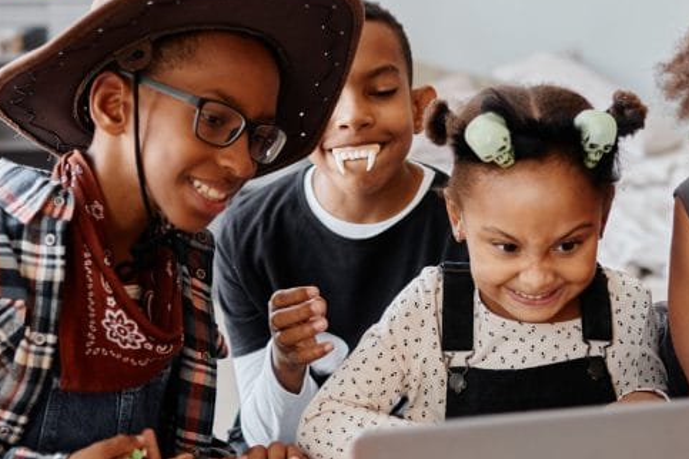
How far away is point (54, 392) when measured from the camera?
4.42 feet

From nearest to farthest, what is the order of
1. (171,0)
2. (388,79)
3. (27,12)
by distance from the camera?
1. (171,0)
2. (388,79)
3. (27,12)

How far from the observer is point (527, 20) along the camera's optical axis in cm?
503

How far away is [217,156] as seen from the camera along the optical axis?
4.38ft

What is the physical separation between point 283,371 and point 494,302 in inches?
12.2

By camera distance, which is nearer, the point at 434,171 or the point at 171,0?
the point at 171,0

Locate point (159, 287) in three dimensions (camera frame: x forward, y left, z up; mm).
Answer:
(1429, 205, -65)

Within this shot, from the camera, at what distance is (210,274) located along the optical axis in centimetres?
149

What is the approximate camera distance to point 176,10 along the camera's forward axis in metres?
1.29

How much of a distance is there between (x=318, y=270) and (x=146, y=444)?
2.24 ft

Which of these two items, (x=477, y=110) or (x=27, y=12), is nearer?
(x=477, y=110)

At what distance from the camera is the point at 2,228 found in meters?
1.27

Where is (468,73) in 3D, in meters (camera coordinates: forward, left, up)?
(4.97, -0.49, 0.62)

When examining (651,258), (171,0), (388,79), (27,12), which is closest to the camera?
(171,0)

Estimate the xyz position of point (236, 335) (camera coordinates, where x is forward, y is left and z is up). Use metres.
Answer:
(1.95, 0.16, -0.16)

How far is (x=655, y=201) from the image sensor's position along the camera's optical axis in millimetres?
3872

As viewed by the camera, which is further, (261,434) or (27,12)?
(27,12)

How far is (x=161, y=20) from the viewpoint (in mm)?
1296

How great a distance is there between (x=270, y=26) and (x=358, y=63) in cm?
36

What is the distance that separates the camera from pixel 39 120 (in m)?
1.46

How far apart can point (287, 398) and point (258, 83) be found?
473 mm

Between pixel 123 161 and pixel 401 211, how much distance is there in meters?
0.57

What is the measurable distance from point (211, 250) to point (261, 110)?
0.20 metres
